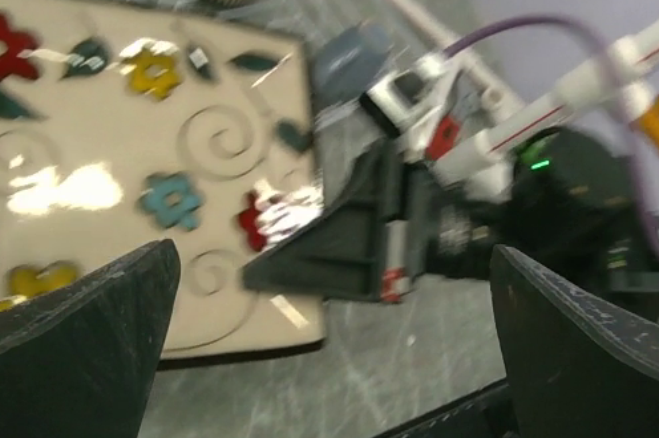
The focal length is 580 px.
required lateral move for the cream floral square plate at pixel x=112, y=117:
Left
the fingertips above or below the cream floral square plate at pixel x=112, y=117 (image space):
Below
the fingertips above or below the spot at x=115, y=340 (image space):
Above
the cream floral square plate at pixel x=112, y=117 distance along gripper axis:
15.5 cm
